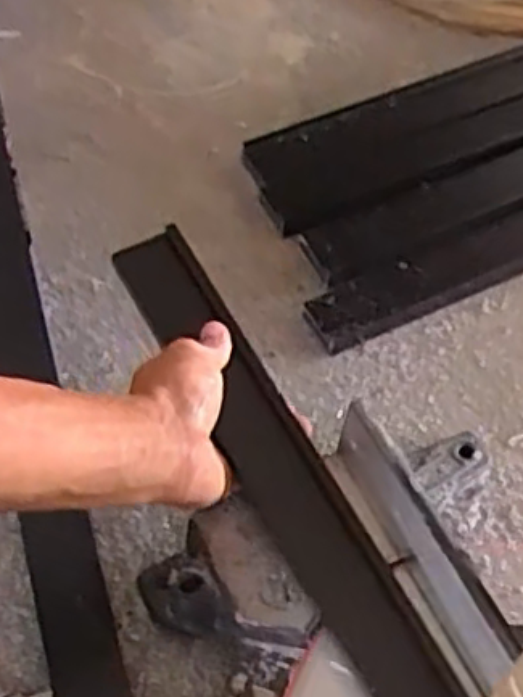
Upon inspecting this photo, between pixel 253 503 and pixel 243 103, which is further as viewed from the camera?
pixel 243 103

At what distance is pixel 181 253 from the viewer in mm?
627

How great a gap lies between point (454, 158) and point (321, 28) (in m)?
0.20

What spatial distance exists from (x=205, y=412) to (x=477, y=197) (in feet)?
1.29

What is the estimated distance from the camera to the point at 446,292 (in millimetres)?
748

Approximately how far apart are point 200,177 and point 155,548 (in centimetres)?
33.1

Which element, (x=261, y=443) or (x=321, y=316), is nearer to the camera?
(x=261, y=443)

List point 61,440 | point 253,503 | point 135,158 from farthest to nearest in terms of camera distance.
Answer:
point 135,158 → point 253,503 → point 61,440

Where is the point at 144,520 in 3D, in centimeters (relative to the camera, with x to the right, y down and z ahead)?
(-8.1, 11.8, 65.6)

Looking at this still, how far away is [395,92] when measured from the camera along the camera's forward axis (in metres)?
0.88

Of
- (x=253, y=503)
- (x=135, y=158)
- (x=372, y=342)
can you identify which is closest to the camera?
(x=253, y=503)

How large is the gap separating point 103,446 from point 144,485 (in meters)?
0.03

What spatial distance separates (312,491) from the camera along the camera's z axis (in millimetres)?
561

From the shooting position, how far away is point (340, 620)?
1.762ft

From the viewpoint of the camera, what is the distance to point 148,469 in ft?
1.57

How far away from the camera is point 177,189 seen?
82.6 centimetres

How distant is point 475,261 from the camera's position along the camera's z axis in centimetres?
77.7

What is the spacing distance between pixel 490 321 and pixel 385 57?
11.41 inches

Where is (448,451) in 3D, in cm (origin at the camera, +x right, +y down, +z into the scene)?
(12.8, 7.2, 67.0)

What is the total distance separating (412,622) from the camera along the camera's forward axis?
1.716ft

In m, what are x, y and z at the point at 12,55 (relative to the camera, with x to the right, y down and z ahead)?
(-0.223, -0.254, 0.923)

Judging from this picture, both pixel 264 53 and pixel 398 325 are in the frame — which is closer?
pixel 398 325

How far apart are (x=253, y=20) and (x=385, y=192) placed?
0.835ft
